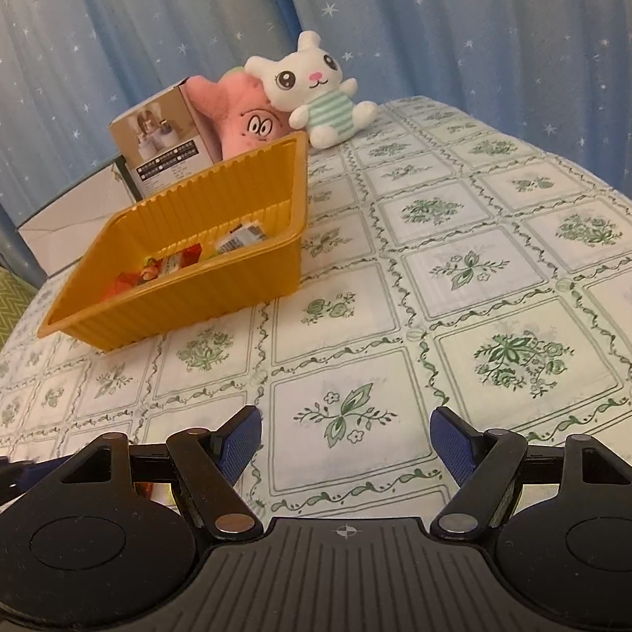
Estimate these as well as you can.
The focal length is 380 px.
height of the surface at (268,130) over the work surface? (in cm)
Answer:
5.3 centimetres
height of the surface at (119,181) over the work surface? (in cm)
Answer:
9.1 centimetres
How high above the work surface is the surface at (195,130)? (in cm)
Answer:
10.1 centimetres
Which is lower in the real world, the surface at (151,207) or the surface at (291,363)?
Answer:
the surface at (291,363)
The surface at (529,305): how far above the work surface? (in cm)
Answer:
0.0 centimetres
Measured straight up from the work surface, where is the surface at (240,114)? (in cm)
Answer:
9.2 centimetres
